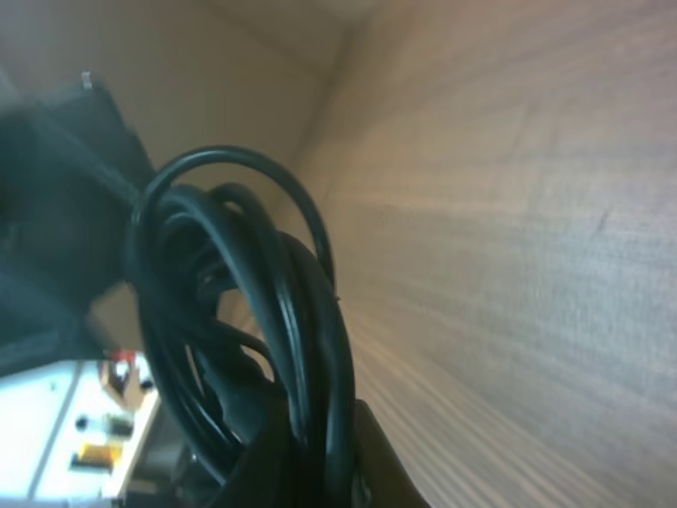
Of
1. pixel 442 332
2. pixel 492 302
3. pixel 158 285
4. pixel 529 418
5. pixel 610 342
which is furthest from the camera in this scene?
pixel 442 332

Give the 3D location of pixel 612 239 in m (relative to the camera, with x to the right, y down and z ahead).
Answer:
(0.159, -0.009, 0.269)

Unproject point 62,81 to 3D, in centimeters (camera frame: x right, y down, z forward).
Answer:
(-48.0, -30.1, 77.4)

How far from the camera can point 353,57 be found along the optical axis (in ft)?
2.73

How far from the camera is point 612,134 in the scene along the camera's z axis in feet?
0.96

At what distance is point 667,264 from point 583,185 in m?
0.08

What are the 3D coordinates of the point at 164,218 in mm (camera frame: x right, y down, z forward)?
(-42, -9, 110)

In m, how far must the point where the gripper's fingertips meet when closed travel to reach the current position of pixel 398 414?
0.30

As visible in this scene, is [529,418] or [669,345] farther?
[529,418]

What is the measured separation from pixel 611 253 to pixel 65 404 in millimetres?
2377

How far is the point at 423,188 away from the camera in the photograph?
0.47 m

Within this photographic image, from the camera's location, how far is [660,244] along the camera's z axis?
0.802 ft

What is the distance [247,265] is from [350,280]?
44.8 centimetres

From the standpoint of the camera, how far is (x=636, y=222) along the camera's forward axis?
260 millimetres

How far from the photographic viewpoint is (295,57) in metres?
0.90

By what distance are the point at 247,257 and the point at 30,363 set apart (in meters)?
0.08

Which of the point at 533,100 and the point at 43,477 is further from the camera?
the point at 43,477

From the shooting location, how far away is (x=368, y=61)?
75.2 cm

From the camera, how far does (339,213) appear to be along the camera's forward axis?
2.070ft

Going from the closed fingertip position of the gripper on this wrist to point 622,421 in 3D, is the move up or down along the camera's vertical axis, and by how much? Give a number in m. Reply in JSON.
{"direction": "down", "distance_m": 0.048}

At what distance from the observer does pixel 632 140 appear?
11.04 inches

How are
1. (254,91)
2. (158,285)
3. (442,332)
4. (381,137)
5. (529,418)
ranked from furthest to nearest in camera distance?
(254,91) > (381,137) > (442,332) > (529,418) > (158,285)

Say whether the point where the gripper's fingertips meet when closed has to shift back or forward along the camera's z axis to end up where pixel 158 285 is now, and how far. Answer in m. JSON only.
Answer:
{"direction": "forward", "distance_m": 0.020}

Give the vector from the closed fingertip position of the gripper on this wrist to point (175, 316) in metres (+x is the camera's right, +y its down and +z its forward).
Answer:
(-0.038, -0.019, 0.021)

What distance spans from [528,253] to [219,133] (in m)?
0.70

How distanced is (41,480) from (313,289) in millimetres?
2473
